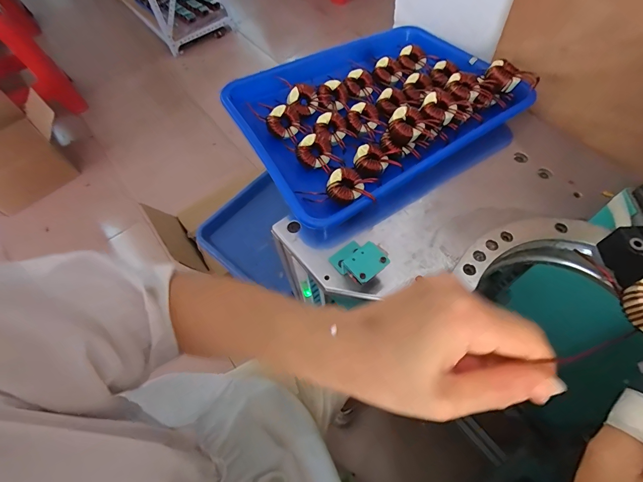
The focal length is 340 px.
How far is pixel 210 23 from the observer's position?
7.375ft

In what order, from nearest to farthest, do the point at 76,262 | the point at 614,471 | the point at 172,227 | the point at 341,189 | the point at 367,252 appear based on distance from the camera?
the point at 614,471 → the point at 76,262 → the point at 367,252 → the point at 341,189 → the point at 172,227

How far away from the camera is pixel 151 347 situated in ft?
0.890

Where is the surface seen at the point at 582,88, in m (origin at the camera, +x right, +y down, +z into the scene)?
(0.296, -0.172, 0.385)

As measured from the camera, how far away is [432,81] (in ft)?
1.474

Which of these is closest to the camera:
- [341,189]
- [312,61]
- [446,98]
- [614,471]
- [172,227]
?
[614,471]

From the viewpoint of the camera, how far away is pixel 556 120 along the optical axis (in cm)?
43.1

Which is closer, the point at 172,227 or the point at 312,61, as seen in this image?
the point at 312,61

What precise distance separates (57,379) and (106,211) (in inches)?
71.56

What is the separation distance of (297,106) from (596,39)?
0.322 meters

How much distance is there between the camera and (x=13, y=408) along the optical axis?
0.168m

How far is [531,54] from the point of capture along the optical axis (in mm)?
402

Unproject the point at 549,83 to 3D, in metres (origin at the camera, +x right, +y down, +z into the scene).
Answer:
(0.277, -0.192, 0.414)

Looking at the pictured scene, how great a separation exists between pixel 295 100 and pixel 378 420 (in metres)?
1.235

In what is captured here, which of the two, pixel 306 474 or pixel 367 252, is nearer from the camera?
pixel 367 252

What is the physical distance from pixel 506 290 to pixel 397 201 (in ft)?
0.974

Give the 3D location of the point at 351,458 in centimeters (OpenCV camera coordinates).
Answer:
(11.4, 81.2, 127.1)

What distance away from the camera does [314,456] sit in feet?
1.454

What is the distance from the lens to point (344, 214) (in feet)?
1.140

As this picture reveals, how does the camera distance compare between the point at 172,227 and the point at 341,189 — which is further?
the point at 172,227

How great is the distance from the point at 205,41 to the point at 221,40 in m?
0.145

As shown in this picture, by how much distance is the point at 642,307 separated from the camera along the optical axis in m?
0.198

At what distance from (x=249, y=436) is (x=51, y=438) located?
0.256m
